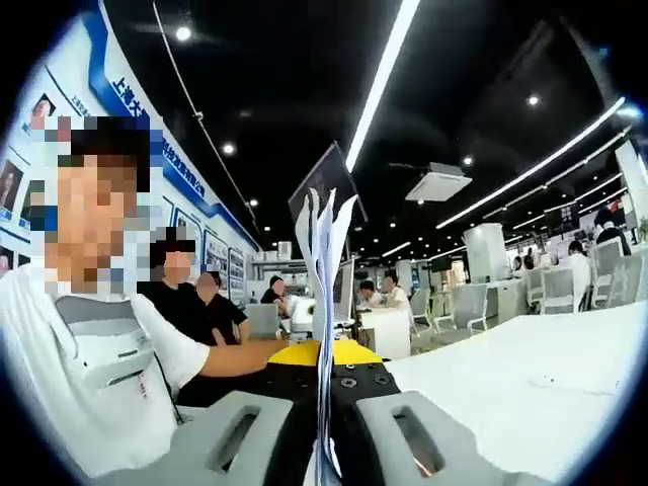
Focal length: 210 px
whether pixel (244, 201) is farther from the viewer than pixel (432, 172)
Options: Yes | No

Yes

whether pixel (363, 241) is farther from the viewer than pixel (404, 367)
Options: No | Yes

Yes

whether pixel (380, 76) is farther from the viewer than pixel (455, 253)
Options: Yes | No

No

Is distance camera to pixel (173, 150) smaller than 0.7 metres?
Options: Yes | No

No

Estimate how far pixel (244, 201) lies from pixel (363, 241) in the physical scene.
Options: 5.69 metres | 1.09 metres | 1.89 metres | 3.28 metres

3.28 metres

